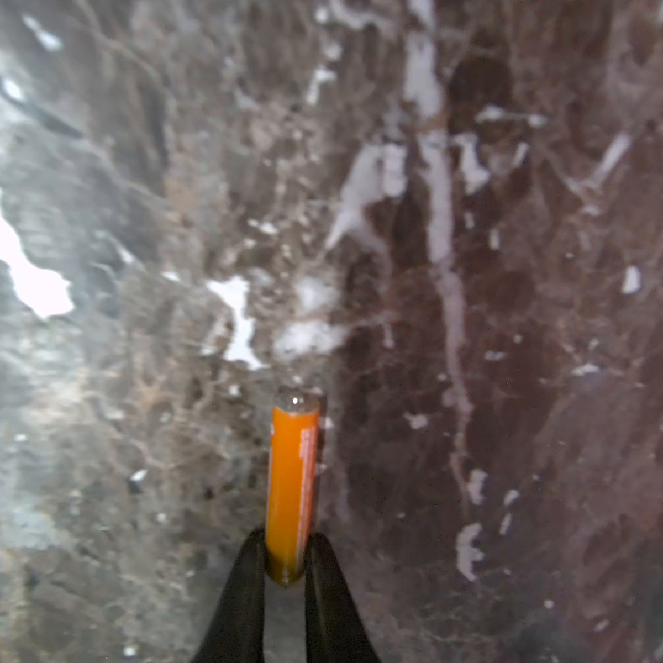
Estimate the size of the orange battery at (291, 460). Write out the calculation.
True span ≈ 4.6 cm
Opposite edges: (283, 585), (297, 390)
Apparent span = √((297 − 283)² + (585 − 390)²) = 196 px
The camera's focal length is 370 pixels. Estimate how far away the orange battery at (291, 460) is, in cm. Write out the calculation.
Distance from the camera = focal length × true span ÷ apparent span = 370 × 4.6 ÷ 196 = 8.7 cm
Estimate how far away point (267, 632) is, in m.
0.11
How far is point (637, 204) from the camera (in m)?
0.08
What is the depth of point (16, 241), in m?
0.07
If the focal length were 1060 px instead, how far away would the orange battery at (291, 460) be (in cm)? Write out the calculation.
Distance from the camera = focal length × true span ÷ apparent span = 1060 × 4.6 ÷ 196 = 24.9 cm
